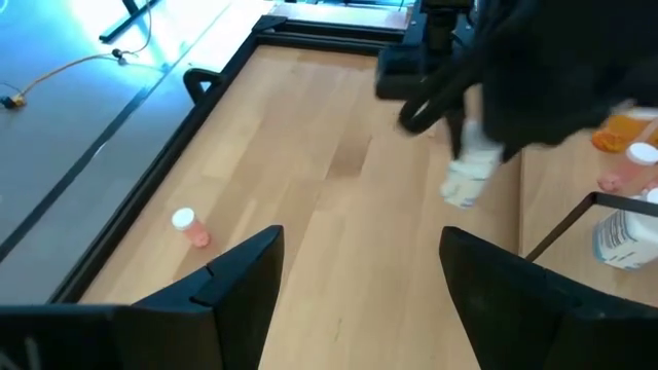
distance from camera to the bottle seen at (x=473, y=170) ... 299 millimetres
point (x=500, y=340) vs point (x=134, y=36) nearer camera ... point (x=500, y=340)
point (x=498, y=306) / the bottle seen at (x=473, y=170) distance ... 245 millimetres
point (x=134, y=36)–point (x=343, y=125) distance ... 2662 millimetres
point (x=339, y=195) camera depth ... 468 millimetres
